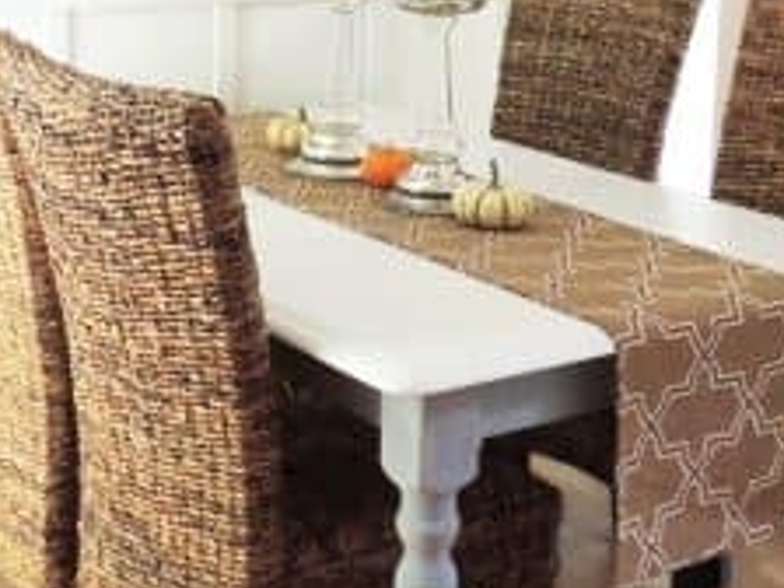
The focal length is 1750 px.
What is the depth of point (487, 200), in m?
2.46
